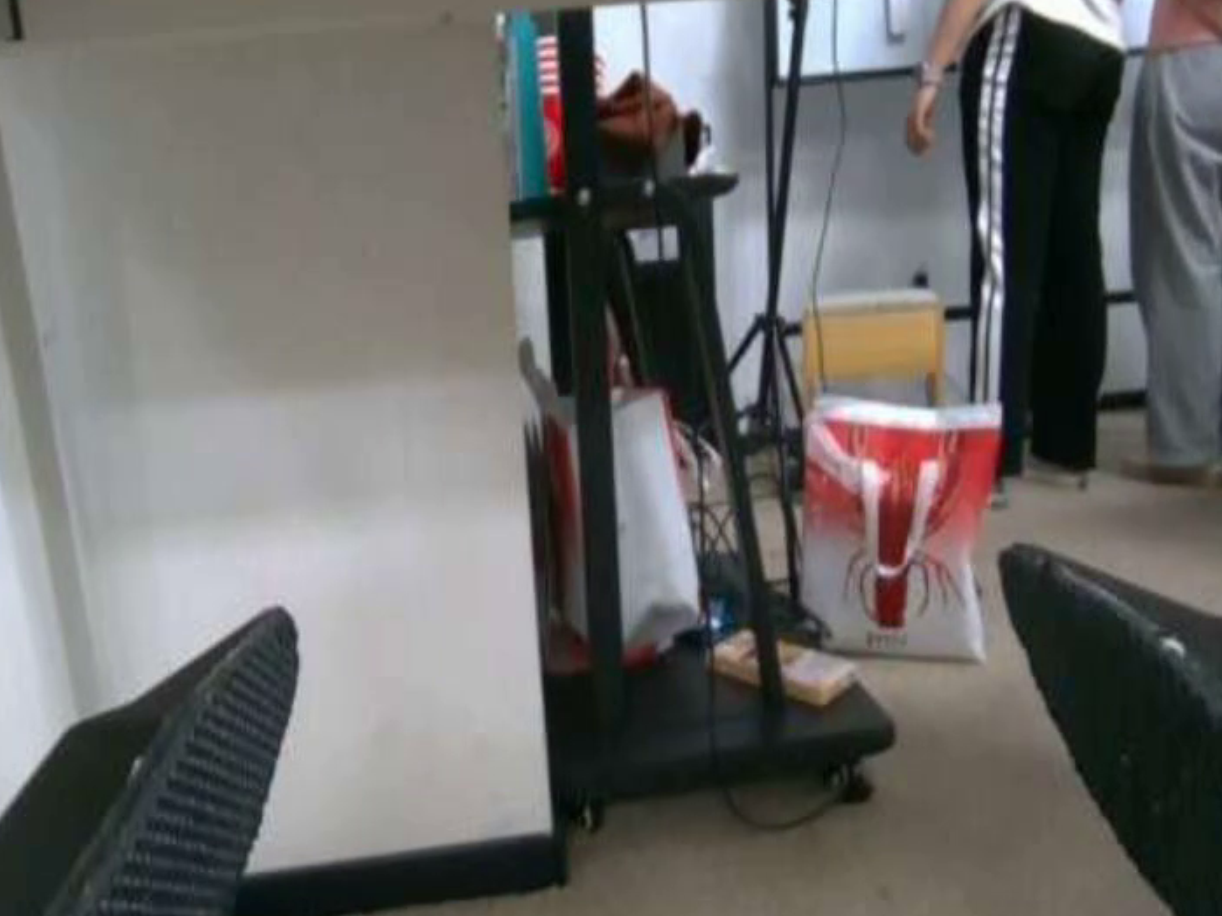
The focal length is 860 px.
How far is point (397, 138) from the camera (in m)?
0.804
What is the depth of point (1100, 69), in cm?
197.1
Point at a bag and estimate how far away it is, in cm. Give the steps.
Pixel: (901, 476)
Endpoints: (805, 524), (978, 532)
Apparent size = √((978 − 805)² + (532 − 524)²) = 173 px
Physical size ≈ 26.1 cm
Depth = focal length × physical size ÷ apparent size = 860 × 26.1 ÷ 173 = 129.7 cm
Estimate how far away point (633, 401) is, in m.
1.121
